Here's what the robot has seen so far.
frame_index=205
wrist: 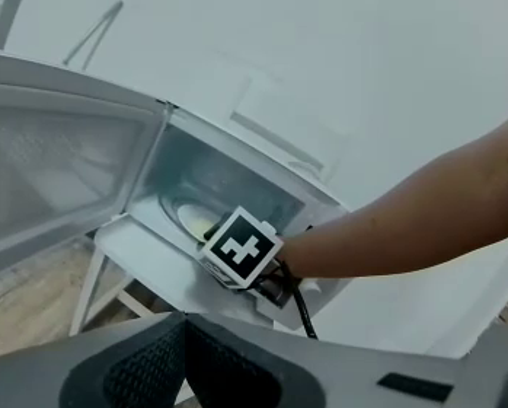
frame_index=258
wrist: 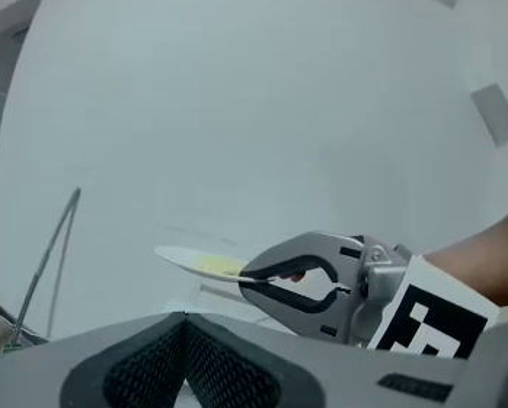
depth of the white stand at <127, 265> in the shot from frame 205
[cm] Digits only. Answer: 30.8
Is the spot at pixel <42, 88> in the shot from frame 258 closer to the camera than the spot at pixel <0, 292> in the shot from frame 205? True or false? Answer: False.
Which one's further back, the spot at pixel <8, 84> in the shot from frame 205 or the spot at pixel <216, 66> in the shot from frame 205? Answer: spot at pixel <216, 66> in the shot from frame 205
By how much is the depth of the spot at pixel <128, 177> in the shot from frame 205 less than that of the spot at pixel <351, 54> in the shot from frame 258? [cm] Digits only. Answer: 36.3
